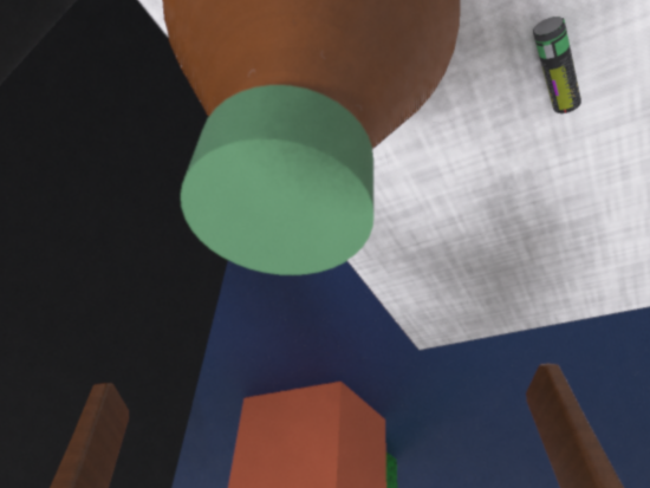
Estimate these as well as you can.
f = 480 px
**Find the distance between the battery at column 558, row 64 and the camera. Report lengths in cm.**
about 24.0 centimeters

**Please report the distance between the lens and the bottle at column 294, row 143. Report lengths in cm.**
about 6.3 centimeters

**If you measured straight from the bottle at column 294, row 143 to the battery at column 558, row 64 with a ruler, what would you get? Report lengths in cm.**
about 22.7 centimeters

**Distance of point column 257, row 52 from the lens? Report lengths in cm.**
about 8.0 centimeters

